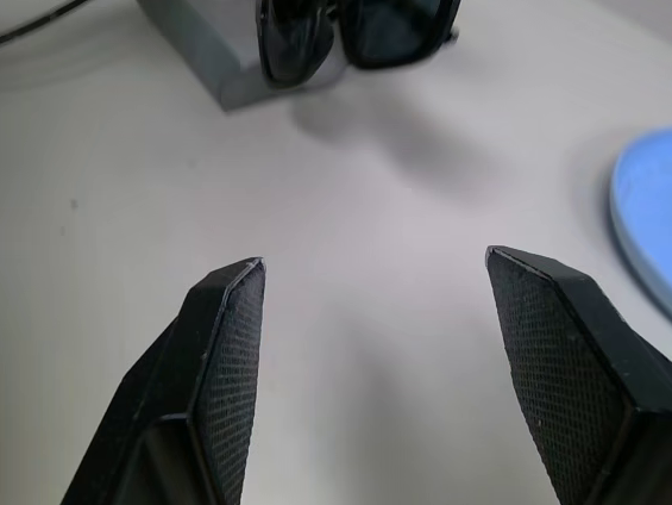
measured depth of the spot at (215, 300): 2.9in
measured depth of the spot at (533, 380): 3.2in
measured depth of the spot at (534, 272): 3.2in
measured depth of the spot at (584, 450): 2.6in
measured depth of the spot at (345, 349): 7.7in
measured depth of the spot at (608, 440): 2.4in
